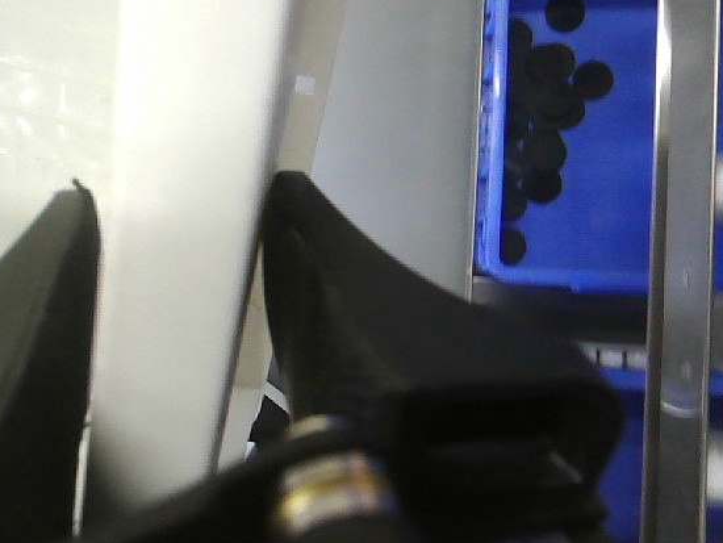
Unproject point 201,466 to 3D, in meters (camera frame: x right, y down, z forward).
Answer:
(-0.025, 0.030, 0.101)

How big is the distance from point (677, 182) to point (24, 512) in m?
0.385

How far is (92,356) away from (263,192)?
0.037 m

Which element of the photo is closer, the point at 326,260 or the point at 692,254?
the point at 326,260

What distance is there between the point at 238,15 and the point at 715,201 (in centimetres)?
34.7

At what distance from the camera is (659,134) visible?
39.4 cm

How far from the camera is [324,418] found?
86mm

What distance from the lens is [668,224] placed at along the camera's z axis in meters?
0.384

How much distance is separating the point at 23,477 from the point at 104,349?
29 millimetres

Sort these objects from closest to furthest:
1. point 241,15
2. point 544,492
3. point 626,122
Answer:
point 544,492 → point 241,15 → point 626,122

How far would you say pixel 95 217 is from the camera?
106 millimetres

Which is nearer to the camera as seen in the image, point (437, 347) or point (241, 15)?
point (437, 347)

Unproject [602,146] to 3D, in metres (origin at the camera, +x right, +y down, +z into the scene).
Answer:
(0.308, -0.161, 0.841)

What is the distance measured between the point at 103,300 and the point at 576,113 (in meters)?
0.834

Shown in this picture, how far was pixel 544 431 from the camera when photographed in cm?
6.7

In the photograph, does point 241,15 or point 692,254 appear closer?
point 241,15

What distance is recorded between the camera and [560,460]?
0.068 m

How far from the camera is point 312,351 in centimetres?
9.1

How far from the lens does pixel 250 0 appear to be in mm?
88

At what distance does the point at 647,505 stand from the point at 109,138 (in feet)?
1.163

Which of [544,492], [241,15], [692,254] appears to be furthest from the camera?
[692,254]

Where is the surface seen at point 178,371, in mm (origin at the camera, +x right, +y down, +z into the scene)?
(-28, 15, 99)

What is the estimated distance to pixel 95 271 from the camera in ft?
0.340
